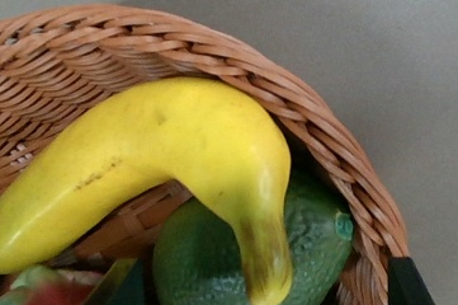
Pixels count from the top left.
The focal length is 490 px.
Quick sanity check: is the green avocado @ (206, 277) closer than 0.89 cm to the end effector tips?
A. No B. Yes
A
